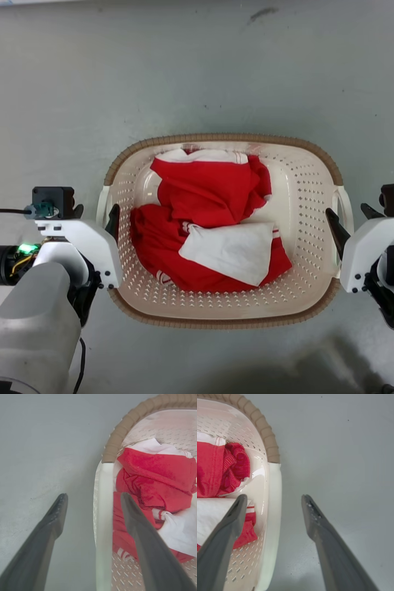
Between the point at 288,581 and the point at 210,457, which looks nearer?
the point at 210,457

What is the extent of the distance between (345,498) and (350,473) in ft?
0.164

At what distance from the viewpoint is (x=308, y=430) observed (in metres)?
0.278

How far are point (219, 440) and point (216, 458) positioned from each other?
0.112 feet

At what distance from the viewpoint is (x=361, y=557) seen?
0.312 metres

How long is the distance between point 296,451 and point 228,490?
158 mm

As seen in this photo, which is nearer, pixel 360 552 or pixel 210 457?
pixel 210 457

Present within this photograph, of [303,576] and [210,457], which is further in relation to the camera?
[303,576]

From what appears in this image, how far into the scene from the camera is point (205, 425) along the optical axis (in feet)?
0.630

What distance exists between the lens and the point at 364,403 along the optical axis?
0.910 feet

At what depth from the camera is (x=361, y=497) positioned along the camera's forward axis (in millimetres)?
299

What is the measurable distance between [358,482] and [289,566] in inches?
9.11

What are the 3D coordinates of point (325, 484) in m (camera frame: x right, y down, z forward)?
(0.060, -0.016, 0.293)

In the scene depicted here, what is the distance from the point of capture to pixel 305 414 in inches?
10.79

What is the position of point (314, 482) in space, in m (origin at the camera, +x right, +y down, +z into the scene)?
(0.038, -0.021, 0.291)

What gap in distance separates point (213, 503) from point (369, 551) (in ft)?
1.066

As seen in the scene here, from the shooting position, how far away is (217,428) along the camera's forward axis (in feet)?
0.647

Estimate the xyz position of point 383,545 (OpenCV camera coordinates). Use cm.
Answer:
(17.6, 10.8, 30.9)

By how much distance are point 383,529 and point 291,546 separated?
188 mm

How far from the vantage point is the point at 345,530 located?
304 mm

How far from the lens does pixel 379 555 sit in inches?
12.27
